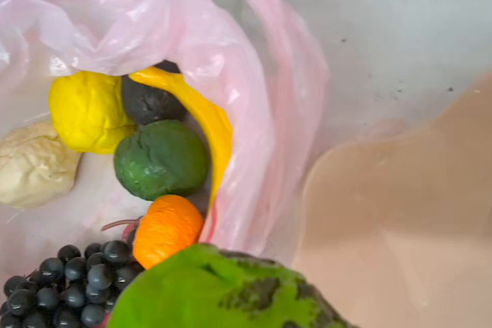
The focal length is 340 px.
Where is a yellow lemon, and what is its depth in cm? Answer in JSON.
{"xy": [92, 123], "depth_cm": 26.9}
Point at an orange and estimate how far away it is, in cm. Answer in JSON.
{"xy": [170, 226], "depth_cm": 22.7}
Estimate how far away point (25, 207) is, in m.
0.309
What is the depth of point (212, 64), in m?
0.188
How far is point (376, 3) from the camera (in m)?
0.248
